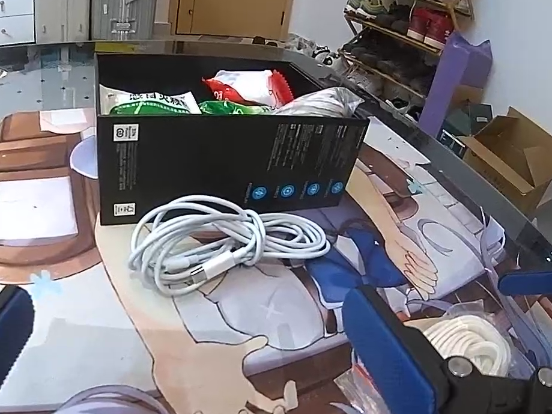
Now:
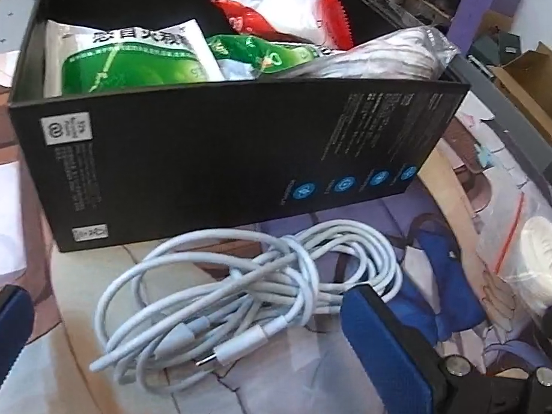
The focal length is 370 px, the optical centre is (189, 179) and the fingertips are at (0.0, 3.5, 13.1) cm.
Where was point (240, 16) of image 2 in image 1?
[221, 90]
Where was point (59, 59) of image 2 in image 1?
[107, 108]
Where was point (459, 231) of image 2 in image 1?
[383, 229]
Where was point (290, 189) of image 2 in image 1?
[249, 190]
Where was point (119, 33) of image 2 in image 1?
[145, 95]
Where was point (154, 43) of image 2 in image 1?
[166, 103]
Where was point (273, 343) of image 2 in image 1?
[241, 275]
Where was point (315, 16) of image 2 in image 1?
[268, 88]
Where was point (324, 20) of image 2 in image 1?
[275, 90]
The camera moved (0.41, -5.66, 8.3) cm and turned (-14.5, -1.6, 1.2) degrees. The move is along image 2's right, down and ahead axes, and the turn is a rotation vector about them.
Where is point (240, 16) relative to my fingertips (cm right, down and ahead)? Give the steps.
Match in image 1: (221, 90)
Lens distortion: too large to triangulate
Depth ≈ 17.9 cm
Right of the camera ≈ 2.7 cm
Down from the camera ≈ -8.5 cm
From the fingertips = (right, down, depth) - fingertips = (2.7, -8.5, 17.9) - (0.0, 3.5, 13.1) = (2.7, -12.0, 4.8) cm
Between the fingers? no
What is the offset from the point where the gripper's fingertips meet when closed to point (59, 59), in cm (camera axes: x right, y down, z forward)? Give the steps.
Match in image 1: (107, 108)
Lens distortion: too large to triangulate
Depth ≈ 14.3 cm
Right of the camera ≈ -5.4 cm
Down from the camera ≈ -5.0 cm
From the fingertips = (right, down, depth) - fingertips = (-5.4, -5.0, 14.3) - (0.0, 3.5, 13.1) = (-5.4, -8.5, 1.2) cm
Between the fingers? no
